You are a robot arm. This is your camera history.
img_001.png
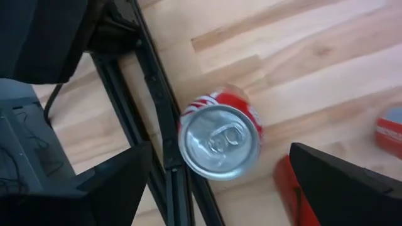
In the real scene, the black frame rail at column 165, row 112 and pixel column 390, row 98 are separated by 26 cm, point to point.
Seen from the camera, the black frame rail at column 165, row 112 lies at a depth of 24 cm.
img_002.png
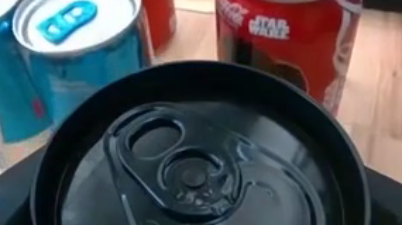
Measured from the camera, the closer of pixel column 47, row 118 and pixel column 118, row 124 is pixel column 118, row 124.
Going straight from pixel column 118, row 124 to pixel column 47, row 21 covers 10 cm.
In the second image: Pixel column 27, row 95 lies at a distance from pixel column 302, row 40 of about 12 cm.
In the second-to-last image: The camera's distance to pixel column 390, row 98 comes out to 23 cm.
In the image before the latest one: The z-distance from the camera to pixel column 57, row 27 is 11 cm.
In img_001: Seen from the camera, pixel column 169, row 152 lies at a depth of 22 cm.
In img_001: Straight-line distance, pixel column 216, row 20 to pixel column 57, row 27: 17 cm.
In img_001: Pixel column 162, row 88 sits 24 cm from the camera.
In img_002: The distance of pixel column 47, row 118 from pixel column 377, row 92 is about 27 cm.
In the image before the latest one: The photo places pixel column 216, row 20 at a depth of 24 cm.
